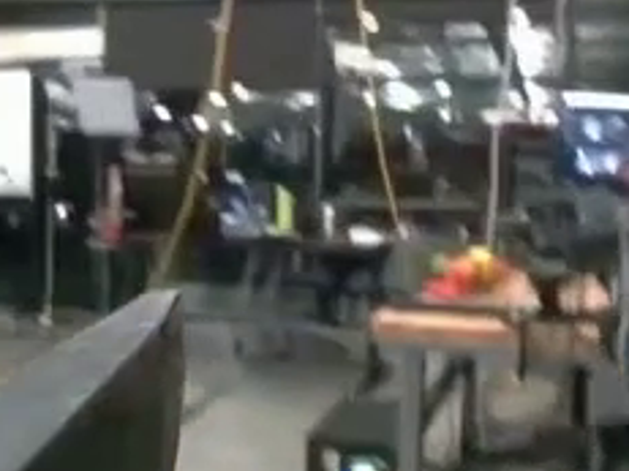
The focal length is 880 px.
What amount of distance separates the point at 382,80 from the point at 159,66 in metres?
1.366

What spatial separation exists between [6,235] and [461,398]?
309.7 cm

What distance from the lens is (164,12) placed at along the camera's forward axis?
528.4 cm

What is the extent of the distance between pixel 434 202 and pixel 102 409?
194.51 inches

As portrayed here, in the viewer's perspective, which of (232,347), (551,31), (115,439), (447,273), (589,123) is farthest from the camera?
(232,347)

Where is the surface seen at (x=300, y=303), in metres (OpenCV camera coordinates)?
(-0.083, 0.402, 5.341)

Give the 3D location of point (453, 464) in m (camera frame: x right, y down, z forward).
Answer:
(0.469, 0.770, 3.027)

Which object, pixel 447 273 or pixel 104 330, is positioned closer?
pixel 104 330

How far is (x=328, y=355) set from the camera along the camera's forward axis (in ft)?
17.384

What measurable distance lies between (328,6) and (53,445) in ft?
17.002

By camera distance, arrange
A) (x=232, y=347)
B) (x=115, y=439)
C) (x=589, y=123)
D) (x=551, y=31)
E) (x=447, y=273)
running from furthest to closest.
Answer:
(x=232, y=347) > (x=551, y=31) > (x=589, y=123) > (x=447, y=273) > (x=115, y=439)

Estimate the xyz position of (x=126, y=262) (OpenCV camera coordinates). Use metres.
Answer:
(-1.082, 0.151, 5.103)

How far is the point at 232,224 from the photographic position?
4816mm

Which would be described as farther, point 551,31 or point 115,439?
point 551,31

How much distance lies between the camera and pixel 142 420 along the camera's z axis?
0.089m

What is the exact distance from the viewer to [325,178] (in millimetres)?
4991

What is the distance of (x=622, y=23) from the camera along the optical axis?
4534 millimetres

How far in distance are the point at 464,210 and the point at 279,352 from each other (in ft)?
4.632

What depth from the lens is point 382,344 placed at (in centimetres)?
216.5

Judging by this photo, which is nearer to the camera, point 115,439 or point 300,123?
point 115,439

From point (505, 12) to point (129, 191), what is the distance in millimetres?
2291

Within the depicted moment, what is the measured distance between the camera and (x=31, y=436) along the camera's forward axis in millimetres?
69

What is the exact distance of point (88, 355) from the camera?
0.086 metres
